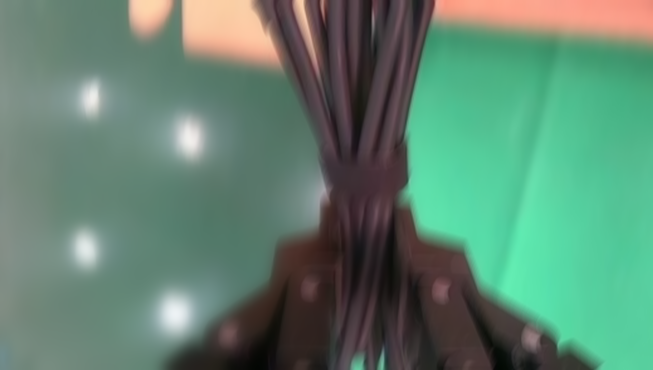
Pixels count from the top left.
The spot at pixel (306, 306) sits 11 cm from the camera.
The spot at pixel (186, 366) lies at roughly 10 cm from the camera.
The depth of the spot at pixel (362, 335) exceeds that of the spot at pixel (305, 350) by 5 cm.
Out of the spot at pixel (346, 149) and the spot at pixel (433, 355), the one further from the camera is the spot at pixel (346, 149).
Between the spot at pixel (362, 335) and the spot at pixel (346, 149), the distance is 5 cm.
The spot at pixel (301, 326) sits 11 cm from the camera.
